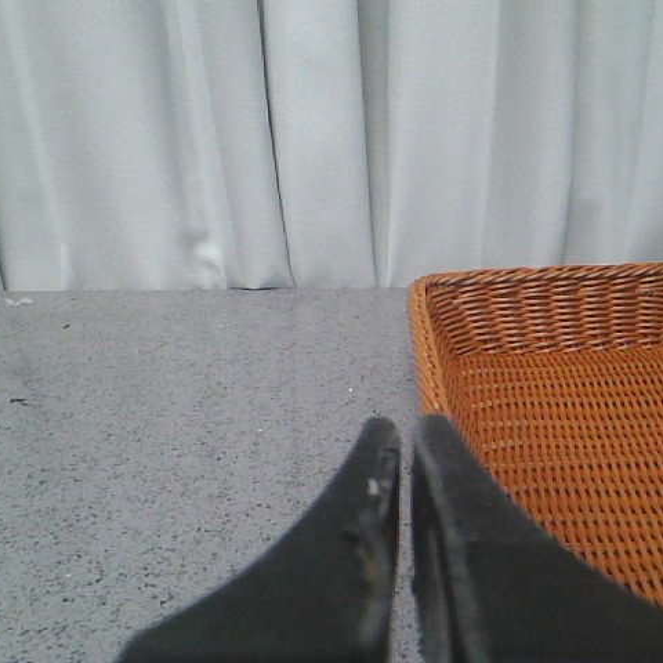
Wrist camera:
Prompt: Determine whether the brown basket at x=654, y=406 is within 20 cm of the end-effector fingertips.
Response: No

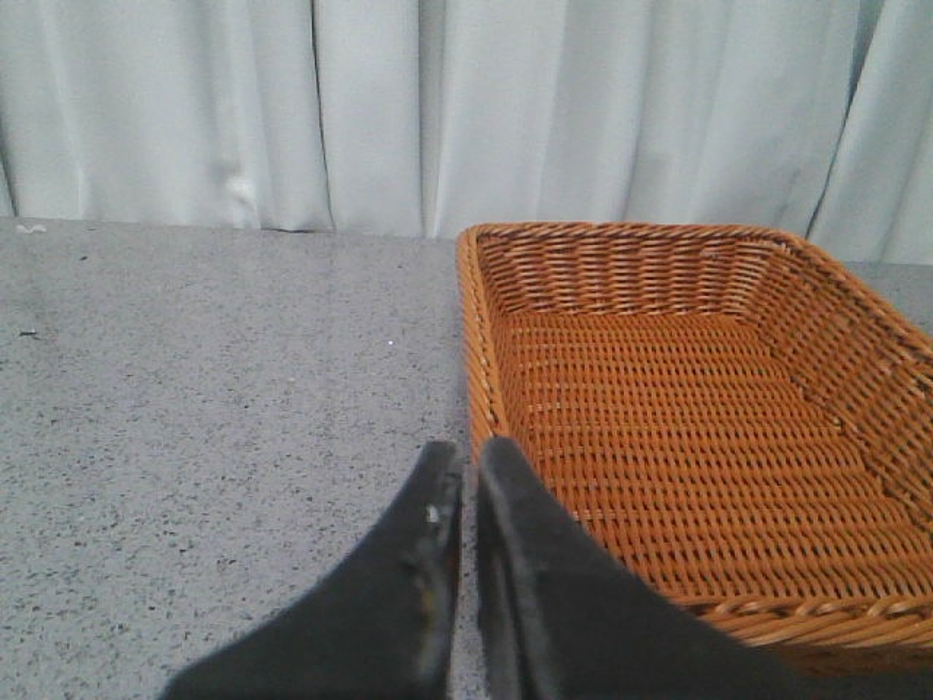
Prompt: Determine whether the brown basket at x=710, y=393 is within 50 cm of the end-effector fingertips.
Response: Yes

